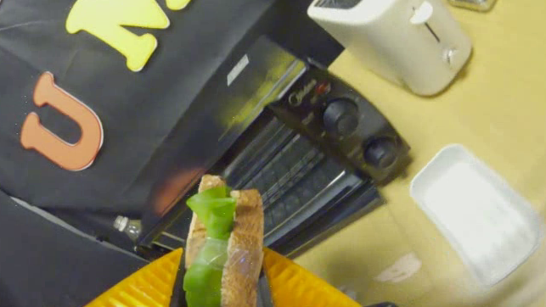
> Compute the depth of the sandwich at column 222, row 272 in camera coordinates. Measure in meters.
About 0.104 meters.
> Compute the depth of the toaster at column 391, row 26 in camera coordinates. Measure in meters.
About 0.252 meters.
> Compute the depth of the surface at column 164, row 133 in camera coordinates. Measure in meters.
About 0.715 meters.
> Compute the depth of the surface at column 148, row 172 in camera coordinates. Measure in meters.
About 0.779 meters.
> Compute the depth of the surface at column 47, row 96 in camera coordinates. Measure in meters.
About 0.594 meters.
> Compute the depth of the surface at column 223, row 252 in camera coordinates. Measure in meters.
About 0.112 meters.
